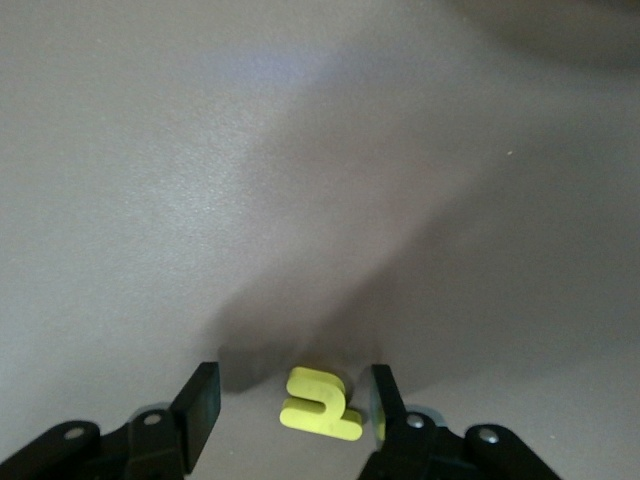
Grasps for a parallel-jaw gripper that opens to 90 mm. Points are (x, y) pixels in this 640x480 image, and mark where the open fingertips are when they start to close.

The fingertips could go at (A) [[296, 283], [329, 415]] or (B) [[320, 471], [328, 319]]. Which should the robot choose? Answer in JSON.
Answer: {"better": "B", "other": "finger_hits_object"}

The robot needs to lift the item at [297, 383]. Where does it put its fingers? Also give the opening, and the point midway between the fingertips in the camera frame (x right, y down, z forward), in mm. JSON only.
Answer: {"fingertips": [[315, 445], [336, 350]], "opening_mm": 46, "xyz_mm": [1, 65, 158]}

